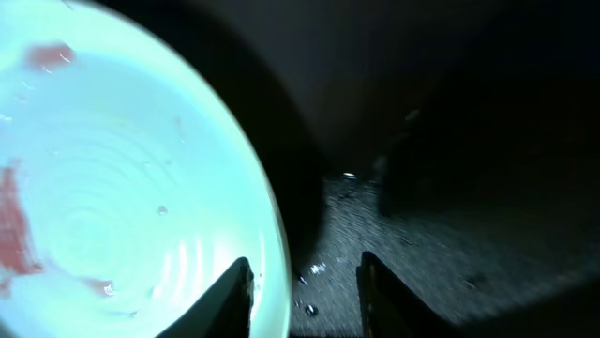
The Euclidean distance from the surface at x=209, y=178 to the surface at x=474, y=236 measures 10 centimeters.
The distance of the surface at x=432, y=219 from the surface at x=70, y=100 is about 15 centimeters.
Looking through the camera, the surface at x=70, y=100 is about 12 centimeters away.
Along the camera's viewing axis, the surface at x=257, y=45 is 10 centimeters out.
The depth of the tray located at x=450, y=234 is 10 centimeters.
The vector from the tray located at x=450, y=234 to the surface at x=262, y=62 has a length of 9 centimeters.
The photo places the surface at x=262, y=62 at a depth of 10 centimeters.
